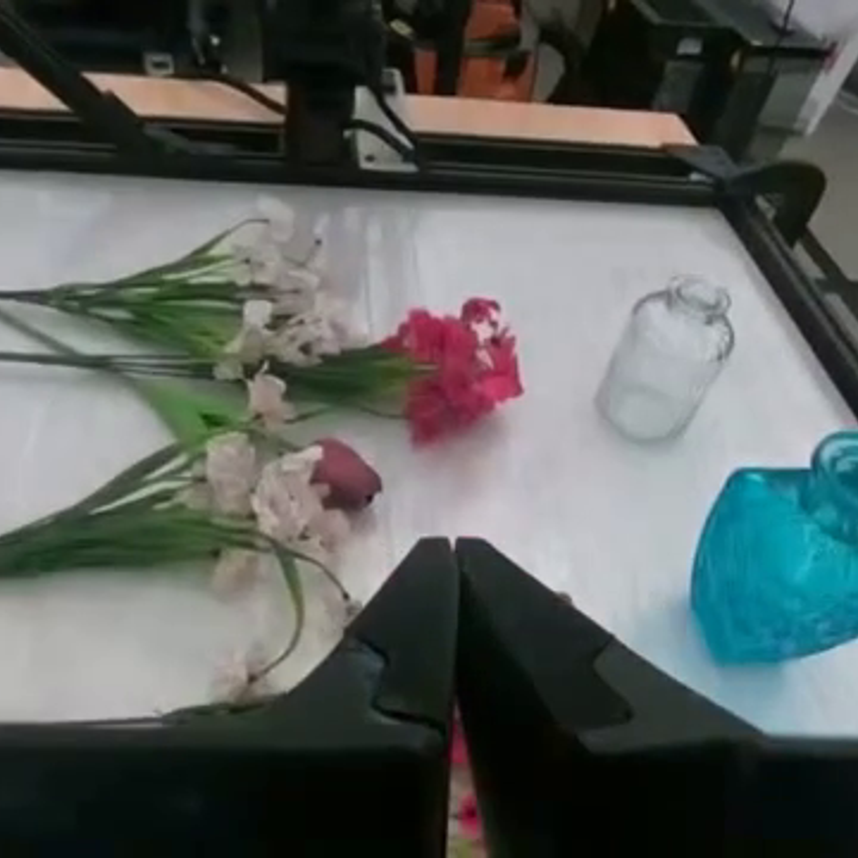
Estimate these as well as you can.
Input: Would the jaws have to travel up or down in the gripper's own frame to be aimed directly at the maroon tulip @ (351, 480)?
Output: Down.
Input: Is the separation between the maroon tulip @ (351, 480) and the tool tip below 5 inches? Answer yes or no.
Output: No.
